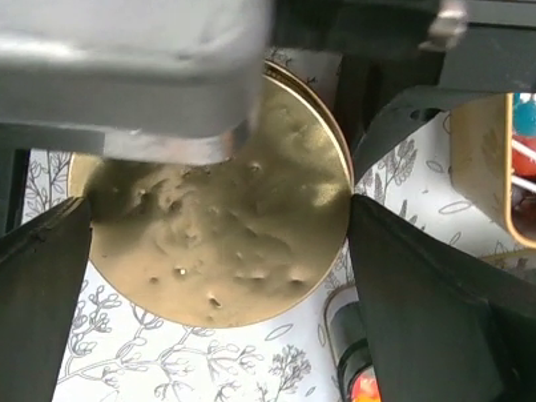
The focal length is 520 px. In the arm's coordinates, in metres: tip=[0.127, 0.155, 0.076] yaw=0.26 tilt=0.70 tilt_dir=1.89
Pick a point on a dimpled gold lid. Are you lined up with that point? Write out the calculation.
Dimpled gold lid: pixel (217, 245)
Spot straight below the gripper: (217, 208)
Error right in the picture ≈ 0.000 m
Error up in the picture ≈ -0.010 m
Picture right, in the arm's axes = (cos(yaw), sin(yaw)) = (cos(0.26), sin(0.26)) = (0.966, 0.257)
Picture up, in the arm's axes = (-sin(yaw), cos(yaw)) = (-0.257, 0.966)
Move = error right × picture right + error up × picture up = 0.000 × (0.966, 0.257) + (-0.010) × (-0.257, 0.966) = (0.003, -0.010) m
Goal = tip + move = (0.127, 0.155) + (0.003, -0.010) = (0.130, 0.145) m
Distance to move = √(0.003² + (-0.010)²) = 0.010 m
Lined up (within 0.02 m)? 0.010 < 0.02, so yes
